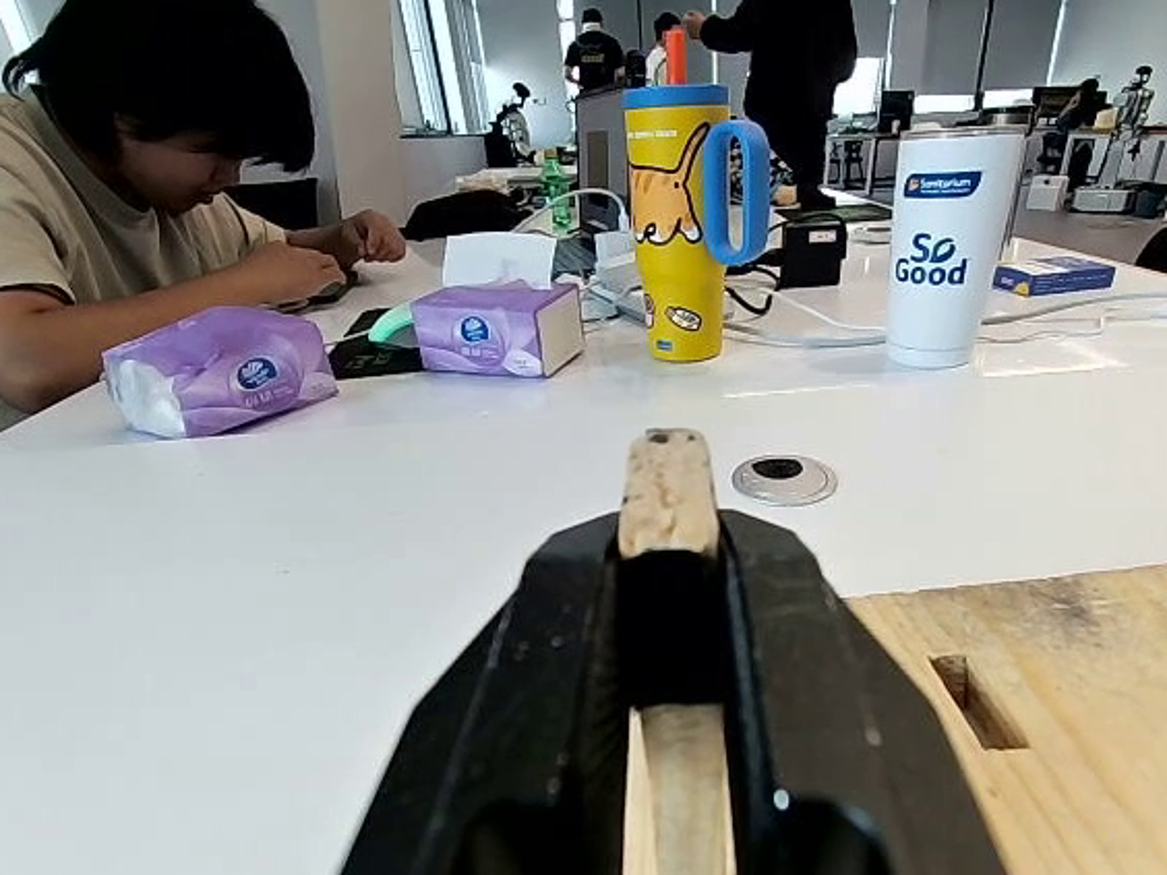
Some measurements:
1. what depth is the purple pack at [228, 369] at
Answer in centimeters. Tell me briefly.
The estimated depth of the purple pack at [228, 369] from the camera is 40.0 centimeters.
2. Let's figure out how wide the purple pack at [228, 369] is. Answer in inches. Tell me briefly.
Width-wise, the purple pack at [228, 369] comes in at 3.3 inches.
